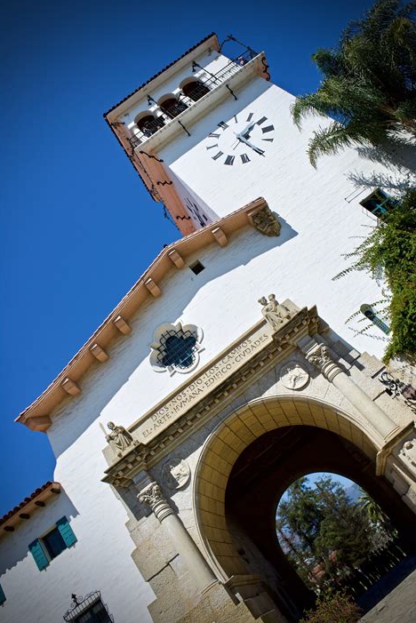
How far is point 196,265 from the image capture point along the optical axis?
1494 centimetres

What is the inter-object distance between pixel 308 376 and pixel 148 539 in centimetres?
566

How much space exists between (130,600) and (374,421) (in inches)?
286

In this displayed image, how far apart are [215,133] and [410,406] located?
546 inches

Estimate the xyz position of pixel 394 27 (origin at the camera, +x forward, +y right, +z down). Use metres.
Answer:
(12.00, 5.17, -7.87)

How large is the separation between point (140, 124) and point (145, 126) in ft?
2.70

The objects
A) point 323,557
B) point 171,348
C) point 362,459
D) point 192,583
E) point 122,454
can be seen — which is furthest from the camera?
point 323,557

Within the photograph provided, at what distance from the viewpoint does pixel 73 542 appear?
39.0 feet

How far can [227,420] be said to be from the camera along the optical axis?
11.3m

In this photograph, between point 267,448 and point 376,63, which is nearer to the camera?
point 376,63

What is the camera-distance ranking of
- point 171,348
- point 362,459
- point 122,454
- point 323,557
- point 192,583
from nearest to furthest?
point 192,583
point 122,454
point 171,348
point 362,459
point 323,557

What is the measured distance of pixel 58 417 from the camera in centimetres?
1431

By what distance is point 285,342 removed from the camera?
11290 millimetres

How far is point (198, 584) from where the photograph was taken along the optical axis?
9.41m

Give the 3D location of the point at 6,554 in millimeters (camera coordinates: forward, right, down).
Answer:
(12805, -5955, 7175)

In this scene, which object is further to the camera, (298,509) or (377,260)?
(298,509)

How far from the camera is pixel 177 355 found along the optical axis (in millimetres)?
13400

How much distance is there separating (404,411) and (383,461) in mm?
1225

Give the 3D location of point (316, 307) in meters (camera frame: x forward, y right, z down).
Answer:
(11.24, 2.81, -0.12)

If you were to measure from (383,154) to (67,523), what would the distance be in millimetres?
14896

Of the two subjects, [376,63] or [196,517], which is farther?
[376,63]

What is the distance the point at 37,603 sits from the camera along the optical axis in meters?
11.7

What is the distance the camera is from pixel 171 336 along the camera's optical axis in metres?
13.9
